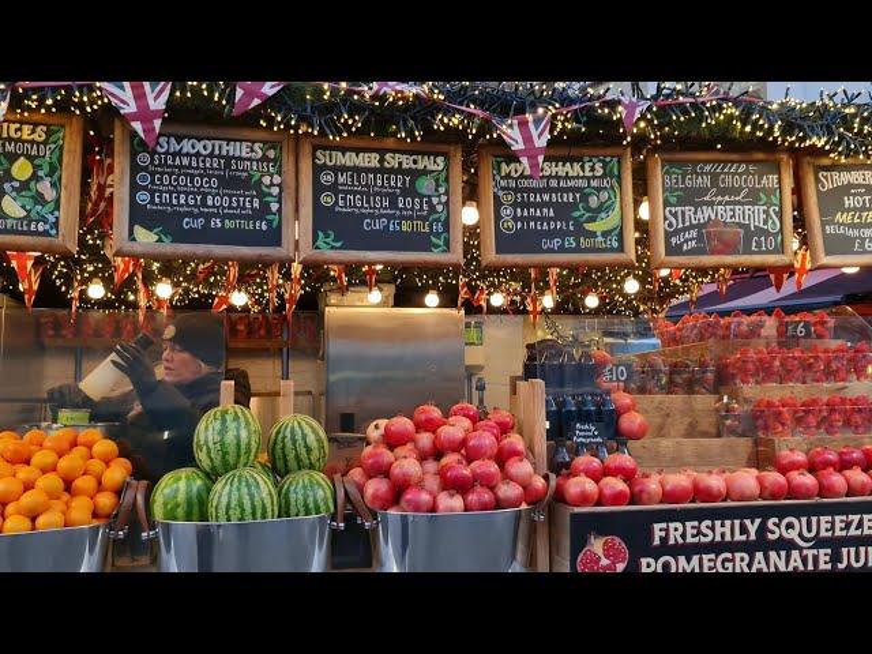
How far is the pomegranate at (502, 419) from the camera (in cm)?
344.9
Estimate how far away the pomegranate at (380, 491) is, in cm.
292.2
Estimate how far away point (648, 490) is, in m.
3.180
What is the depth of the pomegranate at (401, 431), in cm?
321.3
